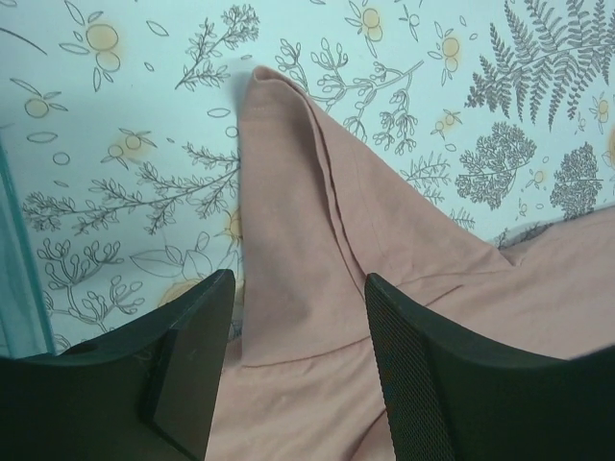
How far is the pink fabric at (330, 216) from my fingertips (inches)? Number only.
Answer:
2.9
